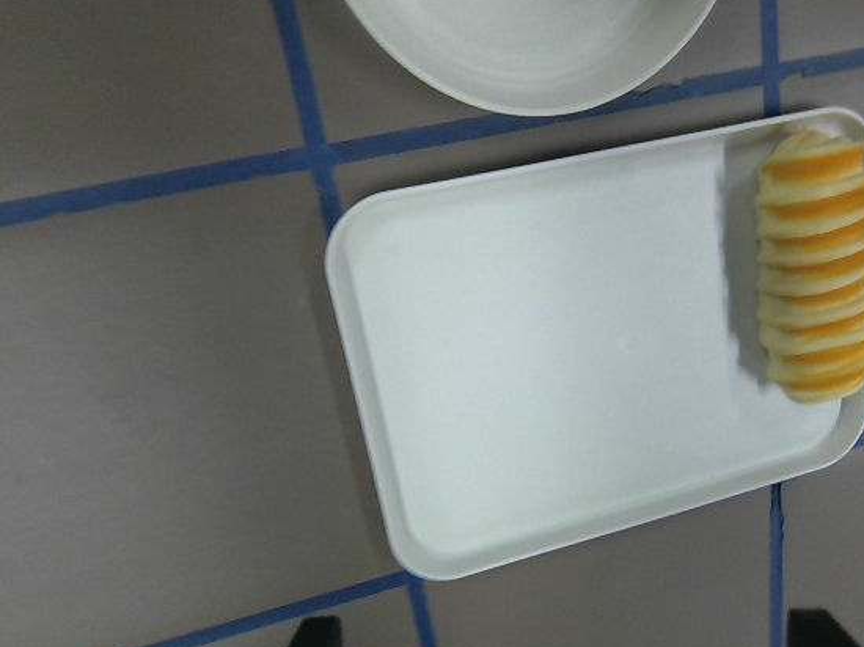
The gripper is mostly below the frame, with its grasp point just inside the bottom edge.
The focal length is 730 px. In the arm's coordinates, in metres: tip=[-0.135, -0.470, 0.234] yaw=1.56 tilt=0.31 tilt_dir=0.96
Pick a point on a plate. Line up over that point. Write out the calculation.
Plate: at (550, 325)
Going straight down, the gripper lands at: (409, 354)
Error right in the image ≈ 0.078 m
Error up in the image ≈ 0.009 m
Image right, in the arm's axes = (cos(yaw), sin(yaw)) = (cos(1.56), sin(1.56)) = (0.011, 1.000)
Image up, in the arm's axes = (-sin(yaw), cos(yaw)) = (-1.000, 0.011)
Move = error right · image right + error up · image up = 0.078 · (0.011, 1.000) + 0.009 · (-1.000, 0.011) = (-0.008, 0.078) m
Target = tip + move = (-0.135, -0.470) + (-0.008, 0.078) = (-0.143, -0.392) m
Distance to move = √((-0.008)² + 0.078²) = 0.078 m
Lined up before moving (within 0.02 m)? 0.078 ≥ 0.02, so no
